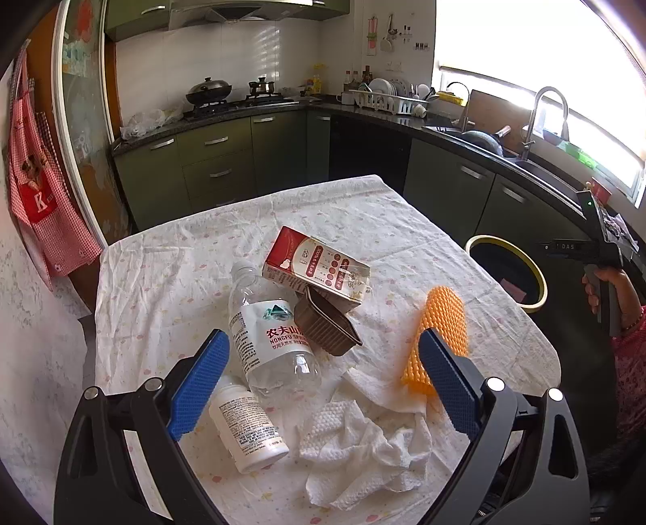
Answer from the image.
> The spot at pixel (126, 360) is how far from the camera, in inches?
8.6 in
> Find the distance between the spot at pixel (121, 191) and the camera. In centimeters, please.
107.4 cm
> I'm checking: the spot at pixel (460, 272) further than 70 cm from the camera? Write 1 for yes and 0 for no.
0
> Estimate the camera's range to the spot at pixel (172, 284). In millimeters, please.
315 mm
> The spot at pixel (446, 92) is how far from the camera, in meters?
1.078 m
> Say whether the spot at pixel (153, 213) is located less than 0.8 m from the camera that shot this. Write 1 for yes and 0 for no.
0
